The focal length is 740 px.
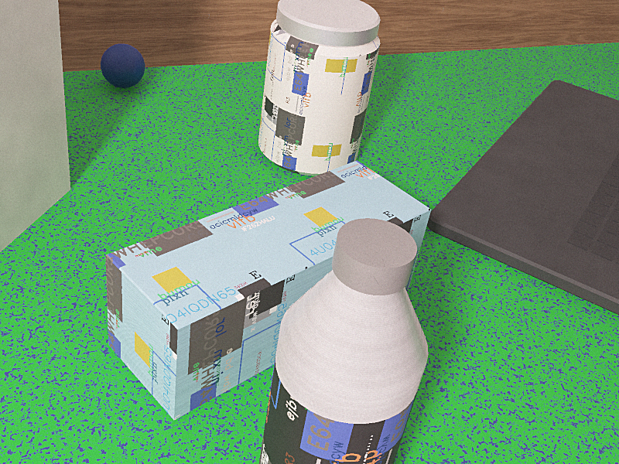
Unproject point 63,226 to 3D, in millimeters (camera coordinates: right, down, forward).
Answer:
(-171, -3, 517)

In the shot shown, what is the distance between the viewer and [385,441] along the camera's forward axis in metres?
0.30

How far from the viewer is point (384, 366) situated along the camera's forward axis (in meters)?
0.28

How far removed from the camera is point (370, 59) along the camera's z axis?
565mm

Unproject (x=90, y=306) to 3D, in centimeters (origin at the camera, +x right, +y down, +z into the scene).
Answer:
(-13.5, 4.6, 45.8)

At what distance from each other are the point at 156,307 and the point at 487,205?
1.040 ft

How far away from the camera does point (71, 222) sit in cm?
52.2

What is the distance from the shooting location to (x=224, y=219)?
0.43 metres

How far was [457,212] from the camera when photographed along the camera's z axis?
57.7cm

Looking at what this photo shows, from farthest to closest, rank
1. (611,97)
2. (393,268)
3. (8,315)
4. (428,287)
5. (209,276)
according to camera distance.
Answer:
(611,97) → (428,287) → (8,315) → (209,276) → (393,268)

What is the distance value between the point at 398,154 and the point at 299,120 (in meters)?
0.12

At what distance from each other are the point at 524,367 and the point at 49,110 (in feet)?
1.15

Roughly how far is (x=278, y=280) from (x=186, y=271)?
4.8 centimetres

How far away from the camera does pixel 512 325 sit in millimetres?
497

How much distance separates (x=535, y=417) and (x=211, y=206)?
0.896ft

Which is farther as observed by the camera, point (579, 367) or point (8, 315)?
point (579, 367)

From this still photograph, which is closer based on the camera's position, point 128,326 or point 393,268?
point 393,268

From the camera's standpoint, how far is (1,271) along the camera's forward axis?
47.2cm

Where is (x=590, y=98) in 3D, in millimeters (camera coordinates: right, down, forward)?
(299, -142, 789)

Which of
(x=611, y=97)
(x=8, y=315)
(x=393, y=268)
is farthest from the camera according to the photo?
(x=611, y=97)

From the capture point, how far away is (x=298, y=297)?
418 mm

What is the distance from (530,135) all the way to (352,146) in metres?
0.20
